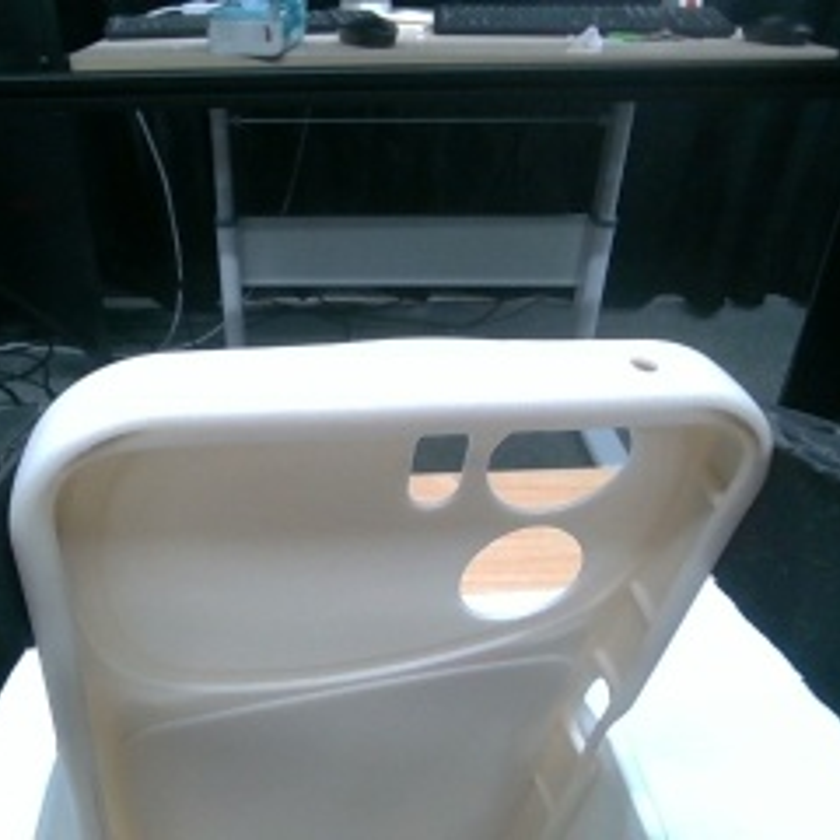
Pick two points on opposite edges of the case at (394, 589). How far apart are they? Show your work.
True size ~ 7.9 cm
Opposite edges: (26, 589), (698, 589)
Size in pixels = 698 - 26 = 672 px
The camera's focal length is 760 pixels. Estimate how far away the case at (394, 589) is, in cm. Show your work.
Distance = focal length * true size / size in pixels = 760 * 7.9 / 672 = 8.9 cm
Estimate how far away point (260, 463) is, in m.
0.080
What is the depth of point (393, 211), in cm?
160.7
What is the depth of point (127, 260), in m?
1.702
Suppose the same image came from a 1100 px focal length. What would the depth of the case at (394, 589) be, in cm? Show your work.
Distance = focal length * true size / size in pixels = 1100 * 7.9 / 672 = 12.9 cm
